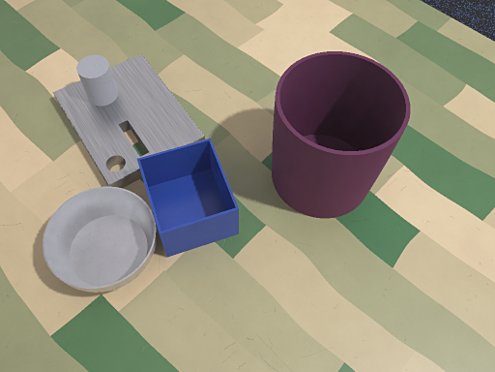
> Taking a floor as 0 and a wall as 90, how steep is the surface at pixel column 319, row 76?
roughly 88°
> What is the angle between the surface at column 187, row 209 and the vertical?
roughly 90°
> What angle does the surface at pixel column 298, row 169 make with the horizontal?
roughly 88°
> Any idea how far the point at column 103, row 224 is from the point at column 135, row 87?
roughly 0.143 m
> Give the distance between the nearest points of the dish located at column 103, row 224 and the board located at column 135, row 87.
roughly 0.015 m
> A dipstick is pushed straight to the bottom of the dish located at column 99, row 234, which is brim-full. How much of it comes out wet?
roughly 0.029 m
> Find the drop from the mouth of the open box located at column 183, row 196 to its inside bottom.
roughly 0.043 m
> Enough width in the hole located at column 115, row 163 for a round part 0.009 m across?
yep
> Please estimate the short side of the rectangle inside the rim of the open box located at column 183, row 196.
roughly 0.058 m
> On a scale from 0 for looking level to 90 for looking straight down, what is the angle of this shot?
roughly 59°
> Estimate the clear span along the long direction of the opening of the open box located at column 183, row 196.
roughly 0.067 m
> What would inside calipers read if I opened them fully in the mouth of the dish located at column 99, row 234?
roughly 0.082 m
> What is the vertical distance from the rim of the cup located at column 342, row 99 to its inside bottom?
roughly 0.097 m
